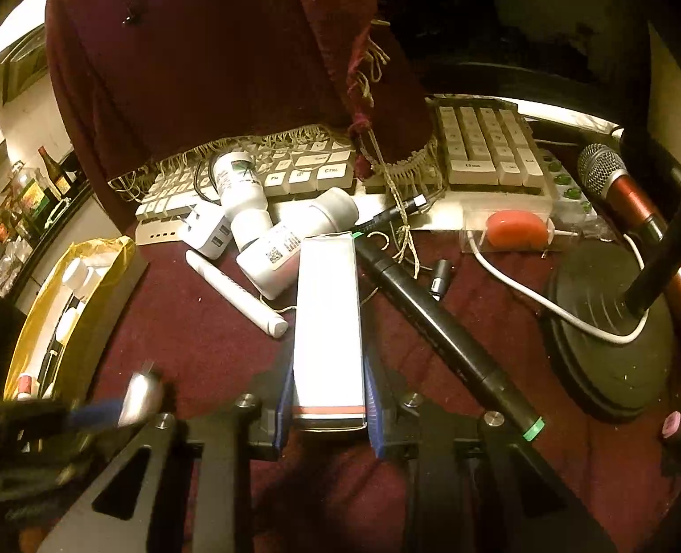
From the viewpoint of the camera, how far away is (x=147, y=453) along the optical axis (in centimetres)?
5.1

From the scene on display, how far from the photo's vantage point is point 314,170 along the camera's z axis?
20.0 cm

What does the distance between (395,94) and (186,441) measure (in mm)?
202

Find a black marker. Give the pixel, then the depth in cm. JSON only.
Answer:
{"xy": [443, 335], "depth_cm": 12.4}

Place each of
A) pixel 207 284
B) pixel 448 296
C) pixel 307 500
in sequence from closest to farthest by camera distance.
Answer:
pixel 307 500 < pixel 448 296 < pixel 207 284

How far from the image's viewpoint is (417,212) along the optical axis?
0.18 m

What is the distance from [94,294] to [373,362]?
0.23 meters

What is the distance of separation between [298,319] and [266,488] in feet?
0.29

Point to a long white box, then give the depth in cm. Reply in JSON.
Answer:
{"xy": [329, 323], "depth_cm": 11.6}

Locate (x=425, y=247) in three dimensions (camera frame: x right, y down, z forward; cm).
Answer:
(5.4, -1.8, 16.8)

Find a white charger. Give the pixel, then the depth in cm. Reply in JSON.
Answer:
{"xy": [207, 233], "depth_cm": 19.2}

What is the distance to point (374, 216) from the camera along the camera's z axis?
177 millimetres

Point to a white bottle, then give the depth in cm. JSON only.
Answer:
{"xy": [291, 252], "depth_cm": 15.5}

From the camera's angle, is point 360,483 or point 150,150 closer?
point 360,483

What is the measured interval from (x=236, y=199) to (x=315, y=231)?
68 mm

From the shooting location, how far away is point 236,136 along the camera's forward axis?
246 mm

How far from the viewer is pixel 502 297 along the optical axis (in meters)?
0.13

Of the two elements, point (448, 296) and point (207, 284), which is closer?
point (448, 296)

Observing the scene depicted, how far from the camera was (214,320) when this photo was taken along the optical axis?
170 mm

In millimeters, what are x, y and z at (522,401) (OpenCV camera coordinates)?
(80, 55, 92)

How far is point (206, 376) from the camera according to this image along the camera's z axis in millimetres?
145

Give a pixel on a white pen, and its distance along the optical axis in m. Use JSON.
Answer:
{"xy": [237, 292], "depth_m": 0.169}

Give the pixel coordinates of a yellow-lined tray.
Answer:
(96, 260)
